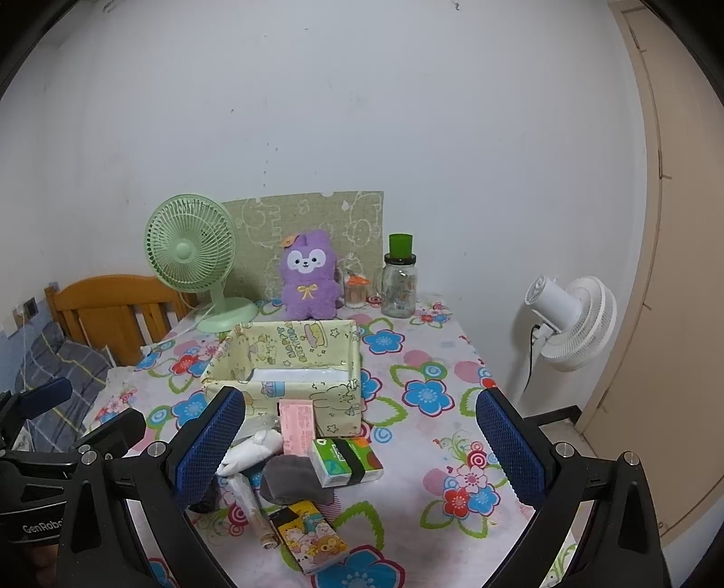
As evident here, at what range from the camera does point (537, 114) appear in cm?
53.8

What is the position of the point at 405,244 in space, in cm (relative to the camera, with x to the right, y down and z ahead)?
(9.7, -14.0, 57.9)

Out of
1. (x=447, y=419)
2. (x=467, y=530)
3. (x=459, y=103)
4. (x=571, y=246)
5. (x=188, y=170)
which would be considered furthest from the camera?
(x=571, y=246)

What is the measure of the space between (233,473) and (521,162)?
91.2 centimetres

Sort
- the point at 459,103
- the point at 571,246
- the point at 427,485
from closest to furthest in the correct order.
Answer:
the point at 427,485, the point at 459,103, the point at 571,246

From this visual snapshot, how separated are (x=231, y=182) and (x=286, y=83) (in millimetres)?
302

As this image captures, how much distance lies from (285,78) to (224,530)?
87.7cm

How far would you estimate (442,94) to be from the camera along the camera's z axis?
534 millimetres

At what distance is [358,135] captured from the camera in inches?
23.08

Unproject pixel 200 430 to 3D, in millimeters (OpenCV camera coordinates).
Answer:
(-52, 40, 75)

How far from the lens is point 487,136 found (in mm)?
582

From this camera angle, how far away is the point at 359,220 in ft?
2.238

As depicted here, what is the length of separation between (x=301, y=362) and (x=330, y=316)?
206 millimetres

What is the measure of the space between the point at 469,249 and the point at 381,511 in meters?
0.673

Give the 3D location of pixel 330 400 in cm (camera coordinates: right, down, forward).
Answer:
(-3.4, 10.3, 30.4)

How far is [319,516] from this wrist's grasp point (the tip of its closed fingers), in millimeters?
192

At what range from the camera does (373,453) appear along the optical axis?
29.0 centimetres

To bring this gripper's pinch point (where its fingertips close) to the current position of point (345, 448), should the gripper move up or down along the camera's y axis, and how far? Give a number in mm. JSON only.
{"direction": "down", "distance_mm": 117}

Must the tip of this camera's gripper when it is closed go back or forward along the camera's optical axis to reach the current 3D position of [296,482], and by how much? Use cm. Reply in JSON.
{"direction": "forward", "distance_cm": 11.1}

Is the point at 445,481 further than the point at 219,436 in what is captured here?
Yes

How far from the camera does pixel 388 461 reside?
30.2 centimetres

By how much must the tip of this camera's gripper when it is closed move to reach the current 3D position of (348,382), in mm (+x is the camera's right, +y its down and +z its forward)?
(-14, 43, 168)

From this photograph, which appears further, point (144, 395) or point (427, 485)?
point (144, 395)

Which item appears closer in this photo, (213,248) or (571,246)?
(213,248)

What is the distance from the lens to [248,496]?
229 mm

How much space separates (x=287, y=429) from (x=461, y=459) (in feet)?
0.704

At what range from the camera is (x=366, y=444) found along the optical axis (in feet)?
0.993
